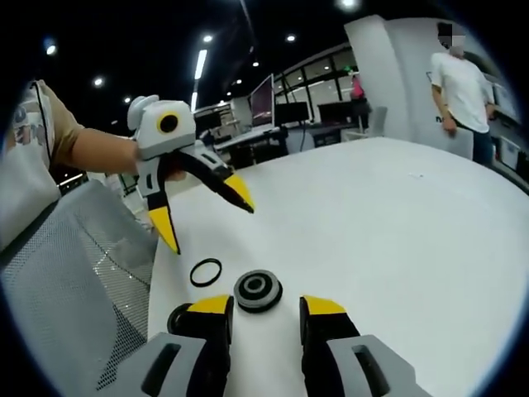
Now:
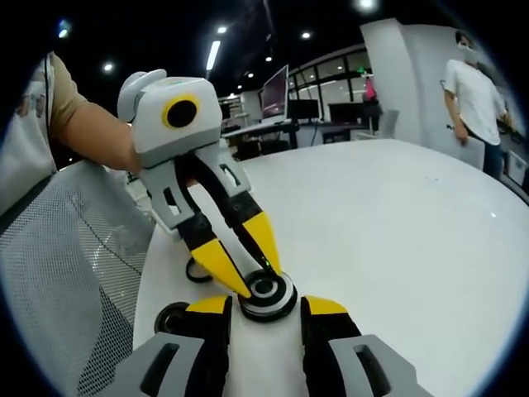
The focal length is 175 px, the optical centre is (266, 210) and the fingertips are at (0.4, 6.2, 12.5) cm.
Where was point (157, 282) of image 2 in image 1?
[166, 288]
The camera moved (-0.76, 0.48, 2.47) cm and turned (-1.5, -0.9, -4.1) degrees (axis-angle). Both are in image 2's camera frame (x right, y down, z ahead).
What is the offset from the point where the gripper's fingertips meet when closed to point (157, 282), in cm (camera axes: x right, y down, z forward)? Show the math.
Same point in image 1: (166, 288)
Lens distortion: too large to triangulate
Depth by eye ≈ 15.1 cm
Right of the camera ≈ -11.8 cm
Down from the camera ≈ 7.8 cm
Offset = (right, down, depth) - fingertips = (-11.8, 7.8, 15.1) - (0.4, 6.2, 12.5) = (-12.2, 1.6, 2.6) cm
Between the fingers? no
